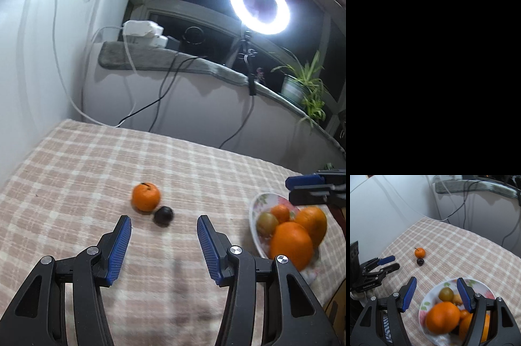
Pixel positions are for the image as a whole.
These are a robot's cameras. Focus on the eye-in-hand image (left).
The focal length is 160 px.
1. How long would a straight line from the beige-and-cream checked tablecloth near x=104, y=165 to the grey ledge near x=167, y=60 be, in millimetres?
328 millimetres
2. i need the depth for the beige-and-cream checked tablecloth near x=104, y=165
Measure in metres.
0.246 metres
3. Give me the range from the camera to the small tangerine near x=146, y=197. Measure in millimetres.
193 millimetres
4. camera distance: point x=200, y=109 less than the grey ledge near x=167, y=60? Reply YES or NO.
NO
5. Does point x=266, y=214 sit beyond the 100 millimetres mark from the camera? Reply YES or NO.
YES
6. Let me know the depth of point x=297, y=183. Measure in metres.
0.171 metres
